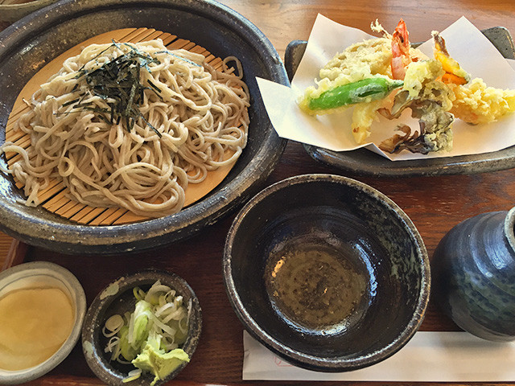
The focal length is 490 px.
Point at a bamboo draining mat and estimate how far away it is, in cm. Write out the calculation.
Position in the image: (57, 187)
Endpoints: (59, 215), (155, 30)
Size in the image = √((155 - 59)² + (215 - 30)²) = 208 px
Physical size ≈ 17.5 cm
Distance from the camera = focal length × physical size / size in the image = 490 × 17.5 / 208 = 41.2 cm
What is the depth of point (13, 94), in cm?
44.6
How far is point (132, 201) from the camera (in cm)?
39.3
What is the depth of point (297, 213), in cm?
37.7
